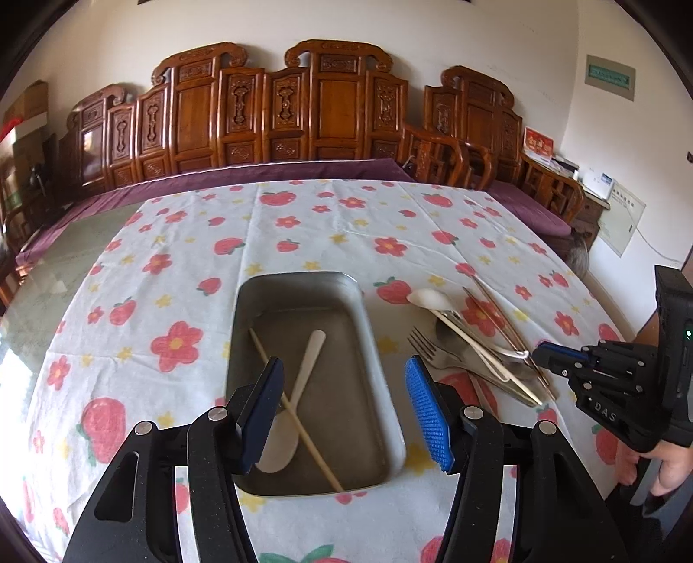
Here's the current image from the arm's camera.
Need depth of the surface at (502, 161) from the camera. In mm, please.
1257 millimeters
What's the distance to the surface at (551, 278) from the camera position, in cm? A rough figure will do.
42 centimeters
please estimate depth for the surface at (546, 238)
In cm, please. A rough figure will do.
92 centimeters
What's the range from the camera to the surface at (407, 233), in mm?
462 millimeters
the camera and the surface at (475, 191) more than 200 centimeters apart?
no
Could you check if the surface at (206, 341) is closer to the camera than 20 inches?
yes
